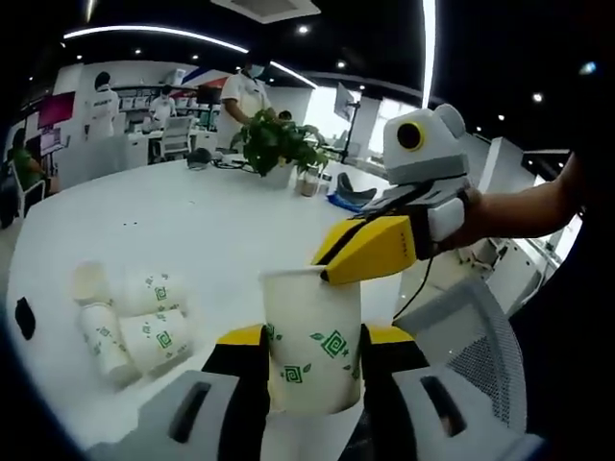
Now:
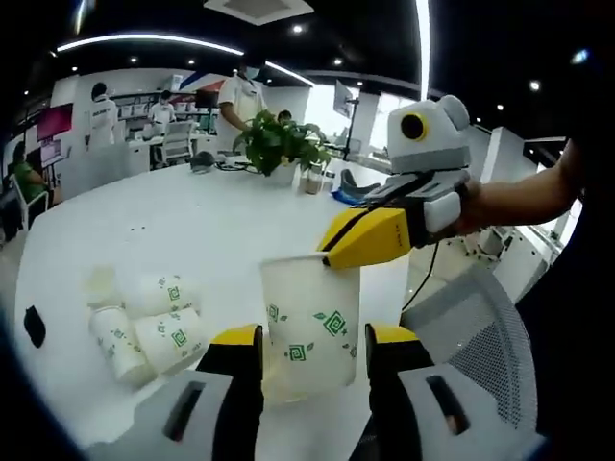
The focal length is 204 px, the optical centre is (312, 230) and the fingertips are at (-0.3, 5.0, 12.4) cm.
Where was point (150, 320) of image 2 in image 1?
[136, 319]
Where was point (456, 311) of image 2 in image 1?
[450, 321]
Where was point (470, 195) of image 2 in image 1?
[471, 203]
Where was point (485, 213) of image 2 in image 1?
[486, 223]
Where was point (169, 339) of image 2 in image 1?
[154, 340]
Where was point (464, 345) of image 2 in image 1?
[457, 354]
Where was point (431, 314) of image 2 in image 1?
[425, 322]
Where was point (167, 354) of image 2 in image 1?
[152, 355]
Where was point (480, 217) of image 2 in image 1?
[481, 228]
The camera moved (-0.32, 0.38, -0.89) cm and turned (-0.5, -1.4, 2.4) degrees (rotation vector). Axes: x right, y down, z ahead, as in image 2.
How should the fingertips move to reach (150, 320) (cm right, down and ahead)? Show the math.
Same point in image 1: (136, 319)
Lens distortion: too large to triangulate
Depth by eye ≈ 15.7 cm
Right of the camera ≈ -18.1 cm
Down from the camera ≈ 10.1 cm
From the fingertips = (right, down, depth) - fingertips = (-18.1, 10.1, 15.7) - (-0.3, 5.0, 12.4) = (-17.8, 5.1, 3.3) cm
Would closing now pinch that exact spot? no
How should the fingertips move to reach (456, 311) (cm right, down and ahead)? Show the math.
Same point in image 1: (450, 321)
Lens distortion: too large to triangulate
Depth by eye ≈ 23.4 cm
Right of the camera ≈ 22.0 cm
Down from the camera ≈ 12.4 cm
From the fingertips = (right, down, depth) - fingertips = (22.0, 12.4, 23.4) - (-0.3, 5.0, 12.4) = (22.3, 7.4, 11.0) cm
Would closing now pinch that exact spot? no
